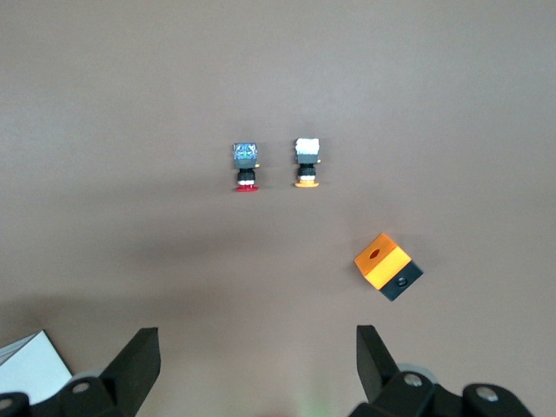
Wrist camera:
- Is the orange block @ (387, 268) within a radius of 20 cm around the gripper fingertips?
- no
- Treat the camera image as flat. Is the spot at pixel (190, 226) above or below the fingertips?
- above
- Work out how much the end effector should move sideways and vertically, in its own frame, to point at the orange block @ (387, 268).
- 18.1 cm right, 7.2 cm down
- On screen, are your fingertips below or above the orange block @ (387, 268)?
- below
